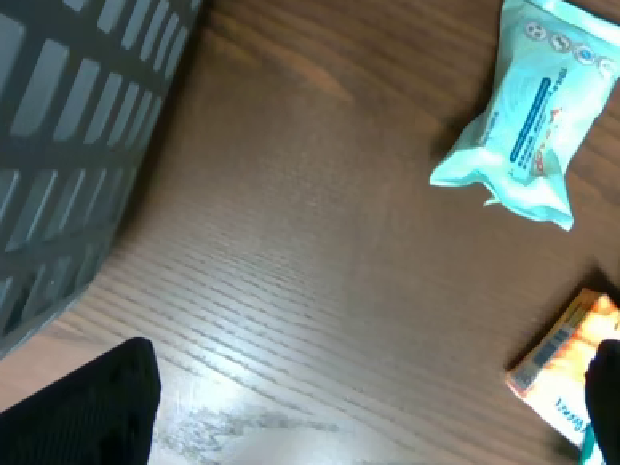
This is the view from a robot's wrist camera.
To place the teal packet at [568, 53] at the horizontal centre of the image, should we move it left or right?
left
Will moving the gripper forward by 0.29 meters overshoot the teal packet at [568, 53] at the fingertips?
yes
Which vertical direction in the image should the gripper move in to line up with the teal packet at [568, 53]?
up
